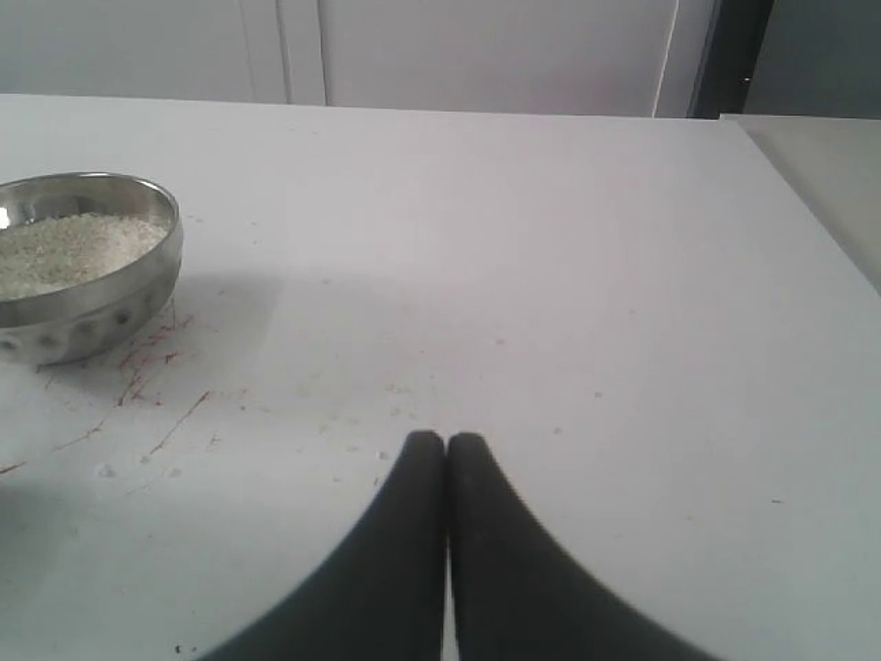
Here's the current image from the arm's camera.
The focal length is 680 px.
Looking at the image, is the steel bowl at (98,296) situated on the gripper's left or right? left
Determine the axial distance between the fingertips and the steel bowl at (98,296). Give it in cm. 23.3cm
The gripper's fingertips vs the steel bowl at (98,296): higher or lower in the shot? lower
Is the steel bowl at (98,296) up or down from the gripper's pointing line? down
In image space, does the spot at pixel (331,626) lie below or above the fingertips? below
